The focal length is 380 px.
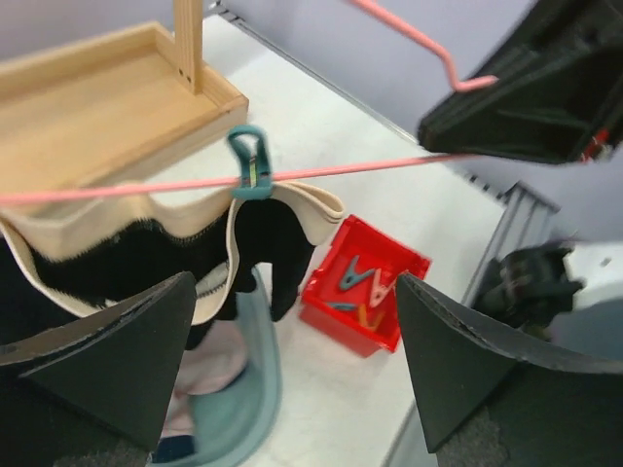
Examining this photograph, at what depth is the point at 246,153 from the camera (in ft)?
0.590

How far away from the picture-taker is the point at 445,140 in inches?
7.85

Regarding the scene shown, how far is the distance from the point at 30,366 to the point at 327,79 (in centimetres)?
79.1

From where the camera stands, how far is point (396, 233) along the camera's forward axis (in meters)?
0.604

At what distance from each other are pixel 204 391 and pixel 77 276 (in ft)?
0.720

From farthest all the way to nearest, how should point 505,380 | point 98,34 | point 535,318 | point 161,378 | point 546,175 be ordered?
1. point 546,175
2. point 98,34
3. point 535,318
4. point 161,378
5. point 505,380

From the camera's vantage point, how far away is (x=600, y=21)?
0.548ft

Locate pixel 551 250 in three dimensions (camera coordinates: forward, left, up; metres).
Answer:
(0.451, -0.288, -0.015)

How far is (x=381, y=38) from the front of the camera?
70.4cm

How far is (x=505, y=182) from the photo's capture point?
74.0cm

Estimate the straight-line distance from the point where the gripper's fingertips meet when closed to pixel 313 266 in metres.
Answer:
0.388

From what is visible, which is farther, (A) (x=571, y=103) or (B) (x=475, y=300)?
(B) (x=475, y=300)

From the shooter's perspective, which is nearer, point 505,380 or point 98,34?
point 505,380

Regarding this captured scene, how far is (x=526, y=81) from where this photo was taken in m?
0.180

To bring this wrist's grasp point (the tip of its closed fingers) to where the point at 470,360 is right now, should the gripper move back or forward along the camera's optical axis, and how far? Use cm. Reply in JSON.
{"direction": "back", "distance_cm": 6.7}

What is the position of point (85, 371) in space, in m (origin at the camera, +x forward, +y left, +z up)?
(0.077, 0.046, -0.027)

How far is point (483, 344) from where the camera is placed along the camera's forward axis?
8.0 cm

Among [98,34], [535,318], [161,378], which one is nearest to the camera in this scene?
[161,378]

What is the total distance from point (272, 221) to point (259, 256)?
0.035 m

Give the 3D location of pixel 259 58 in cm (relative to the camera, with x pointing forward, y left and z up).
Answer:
(74.5, 9.8, 35.0)

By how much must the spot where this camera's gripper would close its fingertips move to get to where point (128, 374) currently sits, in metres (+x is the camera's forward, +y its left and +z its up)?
(-0.053, 0.041, -0.017)

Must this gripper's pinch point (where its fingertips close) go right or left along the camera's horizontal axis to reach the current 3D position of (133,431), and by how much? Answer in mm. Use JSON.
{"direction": "left", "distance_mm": 41}

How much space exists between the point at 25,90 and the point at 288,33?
1.634 ft

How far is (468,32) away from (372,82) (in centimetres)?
20.2

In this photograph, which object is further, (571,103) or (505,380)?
(571,103)

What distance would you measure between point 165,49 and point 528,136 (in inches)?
24.78

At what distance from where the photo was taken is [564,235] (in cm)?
70.3
